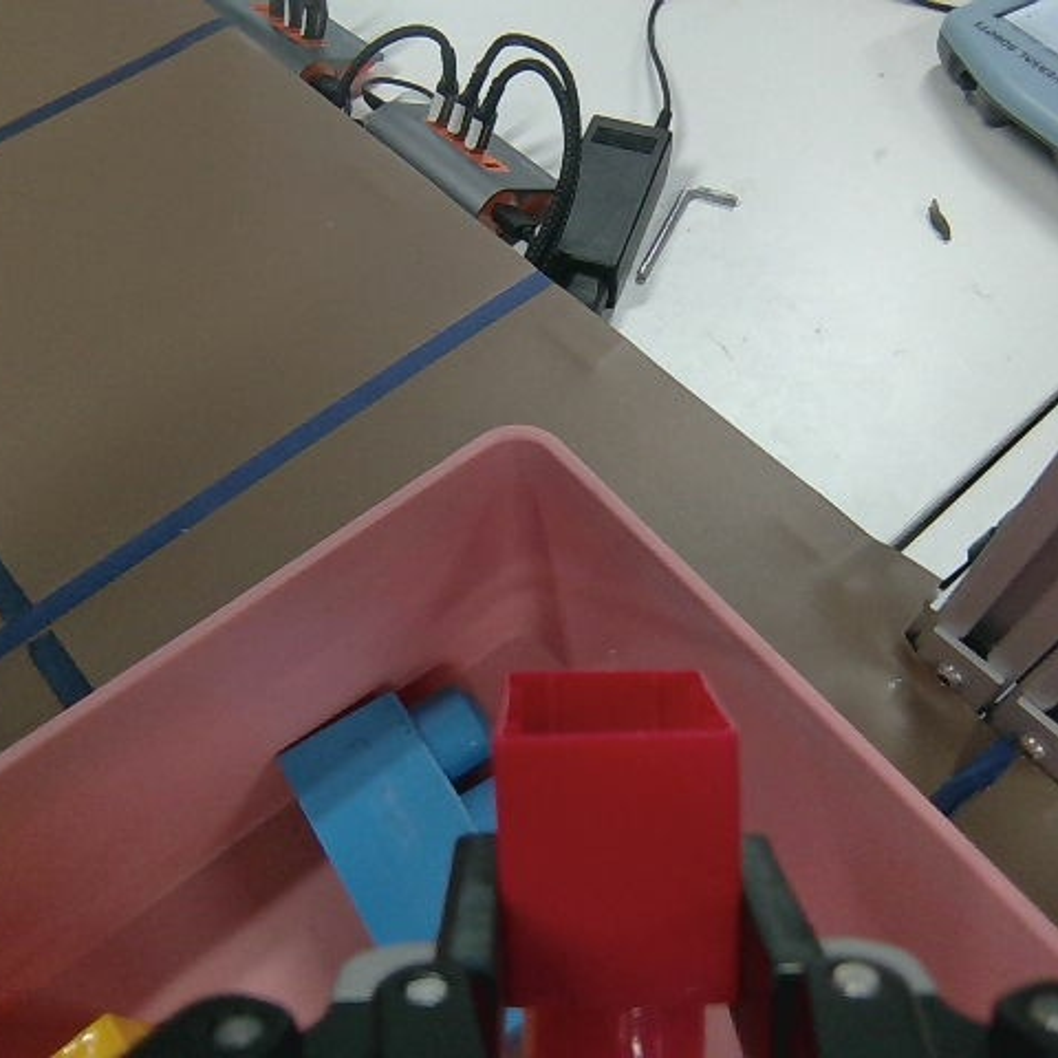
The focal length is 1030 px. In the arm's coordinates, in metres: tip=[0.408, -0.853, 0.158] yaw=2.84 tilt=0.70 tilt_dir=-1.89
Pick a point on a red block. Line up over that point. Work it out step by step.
Red block: at (616, 761)
Where the gripper would land: (611, 898)
Error right in the picture ≈ 0.000 m
Error up in the picture ≈ 0.008 m
Picture right, in the arm's axes = (cos(yaw), sin(yaw)) = (cos(2.84), sin(2.84)) = (-0.955, 0.297)
Picture up, in the arm's axes = (-sin(yaw), cos(yaw)) = (-0.297, -0.955)
Move = error right * picture right + error up * picture up = 0.000 * (-0.955, 0.297) + 0.008 * (-0.297, -0.955) = (-0.002, -0.008) m
Target = tip + move = (0.408, -0.853) + (-0.002, -0.008) = (0.406, -0.861) m
Distance to move = sqrt((-0.002)^2 + (-0.008)^2) = 0.008 m
Lined up before the move (within 0.02 m)? 0.008 < 0.02, so yes
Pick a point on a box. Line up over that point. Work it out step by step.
Box: at (126, 865)
Where the gripper would land: (611, 898)
Error right in the picture ≈ -0.122 m
Error up in the picture ≈ 0.039 m
Picture right, in the arm's axes = (cos(yaw), sin(yaw)) = (cos(2.84), sin(2.84)) = (-0.955, 0.297)
Picture up, in the arm's axes = (-sin(yaw), cos(yaw)) = (-0.297, -0.955)
Move = error right * picture right + error up * picture up = -0.122 * (-0.955, 0.297) + 0.039 * (-0.297, -0.955) = (0.105, -0.073) m
Target = tip + move = (0.408, -0.853) + (0.105, -0.073) = (0.513, -0.926) m
Distance to move = sqrt(0.105^2 + (-0.073)^2) = 0.128 m
Lined up before the move (within 0.02 m)? 0.128 >= 0.02, so no
